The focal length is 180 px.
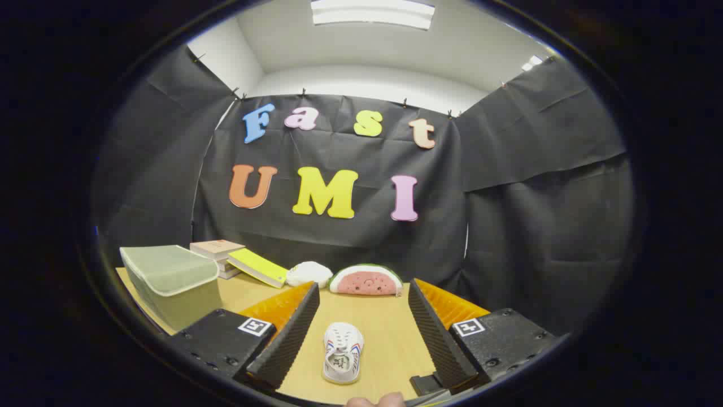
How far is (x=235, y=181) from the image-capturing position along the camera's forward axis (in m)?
0.935

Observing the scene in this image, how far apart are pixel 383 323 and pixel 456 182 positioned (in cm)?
104.0

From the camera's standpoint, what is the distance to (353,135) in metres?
1.109

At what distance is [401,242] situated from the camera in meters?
1.052

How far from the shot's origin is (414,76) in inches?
50.23

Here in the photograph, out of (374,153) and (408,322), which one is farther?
(374,153)

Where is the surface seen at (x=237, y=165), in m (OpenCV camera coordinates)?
(-0.859, -0.322, 0.951)

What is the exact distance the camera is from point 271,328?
0.208 ft

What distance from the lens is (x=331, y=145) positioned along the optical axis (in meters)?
1.076

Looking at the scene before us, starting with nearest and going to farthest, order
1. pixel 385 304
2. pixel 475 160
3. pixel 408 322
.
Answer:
pixel 408 322, pixel 385 304, pixel 475 160

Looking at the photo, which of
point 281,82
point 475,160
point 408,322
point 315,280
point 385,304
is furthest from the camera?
point 281,82

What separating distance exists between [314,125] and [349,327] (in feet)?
4.102

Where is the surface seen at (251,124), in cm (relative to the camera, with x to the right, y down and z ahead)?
(-85.0, -70.8, 100.0)

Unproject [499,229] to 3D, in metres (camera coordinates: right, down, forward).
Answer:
(0.697, 0.134, 0.765)

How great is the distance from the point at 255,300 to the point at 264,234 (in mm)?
572

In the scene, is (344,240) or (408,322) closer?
(408,322)

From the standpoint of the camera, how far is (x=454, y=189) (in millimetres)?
1085

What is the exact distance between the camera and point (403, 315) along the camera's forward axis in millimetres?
436

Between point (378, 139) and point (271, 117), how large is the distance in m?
0.806

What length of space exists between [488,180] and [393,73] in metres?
1.433

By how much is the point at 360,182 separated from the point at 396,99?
888mm

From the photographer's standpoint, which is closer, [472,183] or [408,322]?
[408,322]

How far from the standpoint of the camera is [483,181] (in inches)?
35.54
